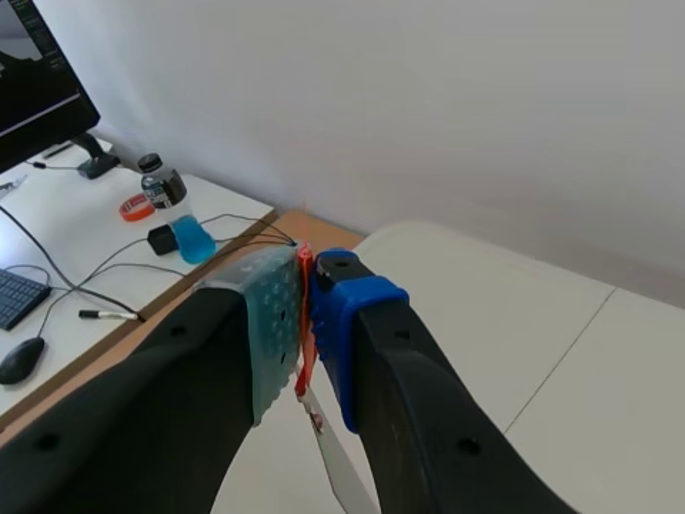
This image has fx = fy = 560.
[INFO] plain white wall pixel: <538, 76>
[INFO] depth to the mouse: 970 mm
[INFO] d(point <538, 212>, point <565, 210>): 39 mm
